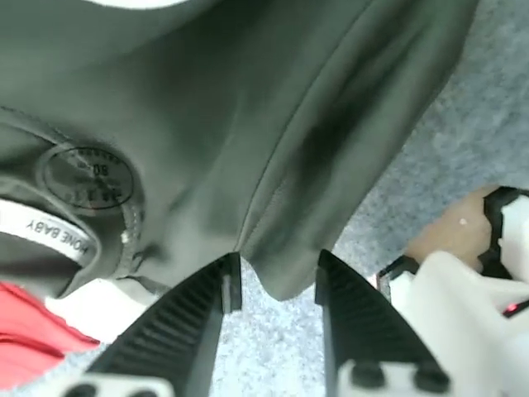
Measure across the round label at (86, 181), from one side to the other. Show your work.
Actual size ≈ 2.3 cm
Edges: (71, 205), (107, 152)
Size in the image = √((107 − 71)² + (205 − 152)²) = 64 px
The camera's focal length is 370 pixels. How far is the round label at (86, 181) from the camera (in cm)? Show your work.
Distance from the camera = focal length × actual size / size in the image = 370 × 2.3 / 64 = 13.3 cm
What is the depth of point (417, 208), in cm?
15.8
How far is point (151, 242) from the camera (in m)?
0.161
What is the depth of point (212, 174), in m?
0.153
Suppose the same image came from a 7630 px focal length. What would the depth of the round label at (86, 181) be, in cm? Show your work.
Distance from the camera = focal length × actual size / size in the image = 7630 × 2.3 / 64 = 274.2 cm
